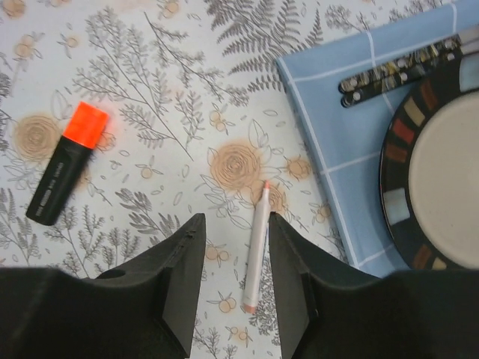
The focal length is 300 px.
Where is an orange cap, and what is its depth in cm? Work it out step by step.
Location: (85, 127)
Edge pixels: (77, 143), (95, 107)
Apparent size = √((95 - 77)² + (143 - 107)²) = 40 px
Real size ≈ 3.3 cm
Depth = focal length × real size / apparent size = 300 × 3.3 / 40 = 24.8 cm
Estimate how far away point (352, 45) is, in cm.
25.9
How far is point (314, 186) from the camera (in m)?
0.261
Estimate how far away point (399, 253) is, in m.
0.254
